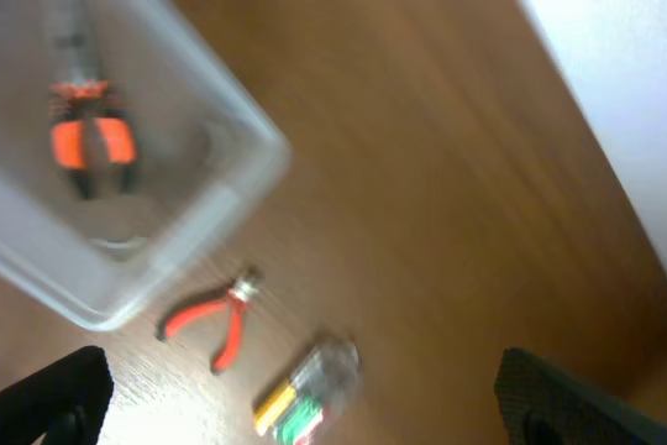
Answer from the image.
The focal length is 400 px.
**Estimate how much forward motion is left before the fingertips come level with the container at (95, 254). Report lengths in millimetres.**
about 237 millimetres

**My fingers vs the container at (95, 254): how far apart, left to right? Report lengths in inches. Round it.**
7 inches left

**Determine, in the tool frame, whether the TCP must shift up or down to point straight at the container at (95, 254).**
down

